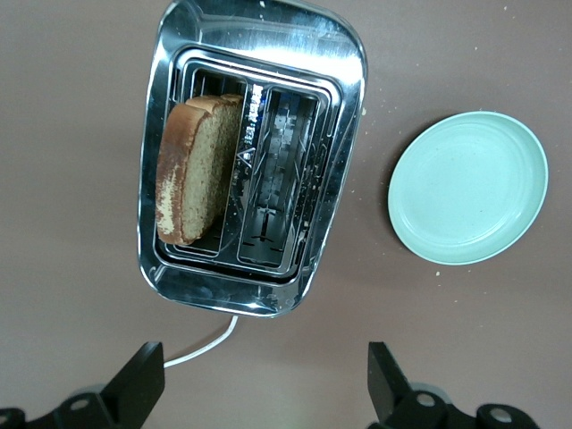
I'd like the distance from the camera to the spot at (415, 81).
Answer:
41 cm.
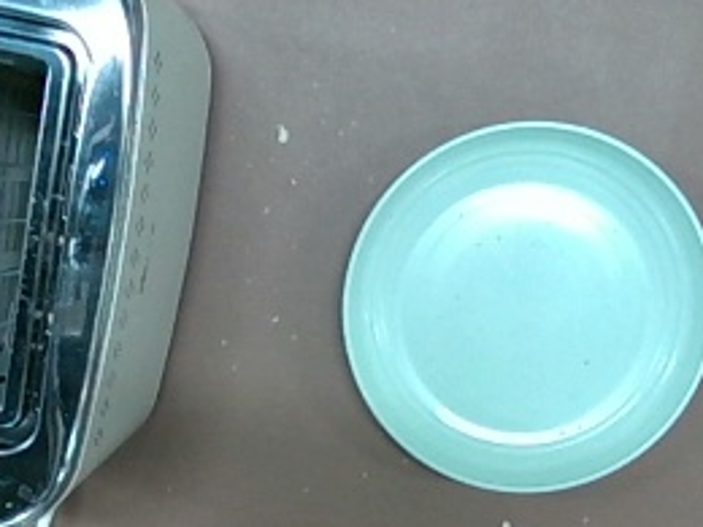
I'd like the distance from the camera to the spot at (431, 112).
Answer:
58 cm.
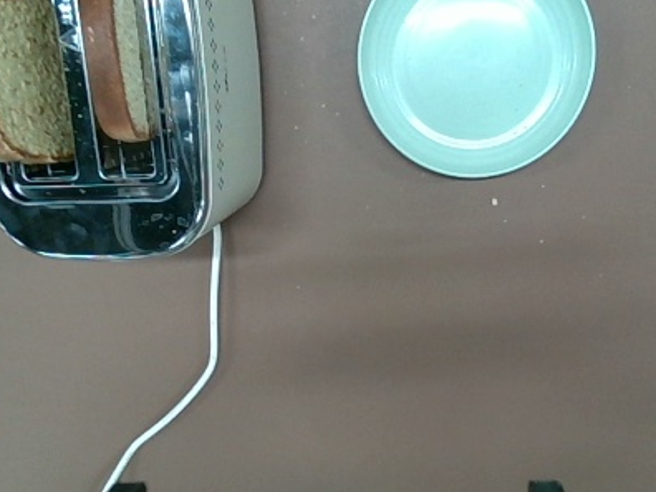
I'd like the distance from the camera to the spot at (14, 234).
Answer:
44 cm.
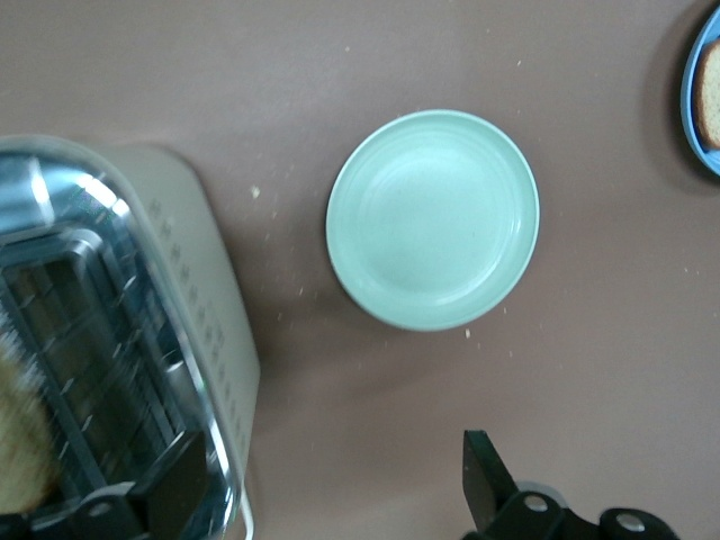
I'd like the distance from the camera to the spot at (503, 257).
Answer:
43 cm.
